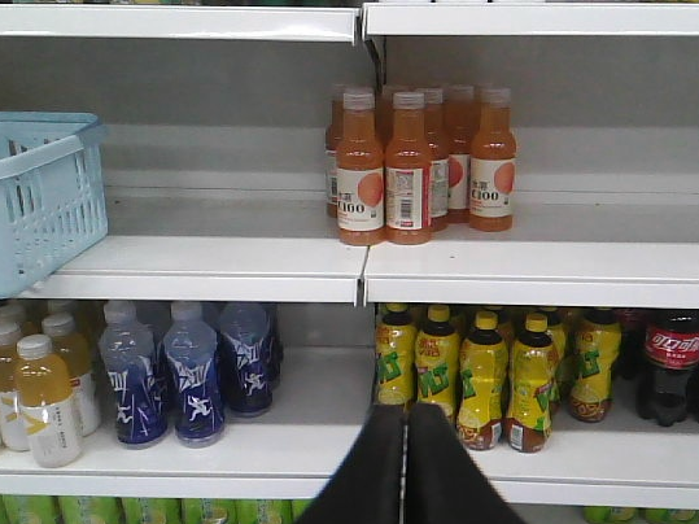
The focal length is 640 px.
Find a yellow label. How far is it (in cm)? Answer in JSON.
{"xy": [437, 350], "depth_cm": 92.3}
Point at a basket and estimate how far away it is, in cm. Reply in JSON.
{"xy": [48, 191], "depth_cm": 74.0}
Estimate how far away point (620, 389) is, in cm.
109.2
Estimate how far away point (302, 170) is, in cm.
108.9
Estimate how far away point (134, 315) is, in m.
0.906
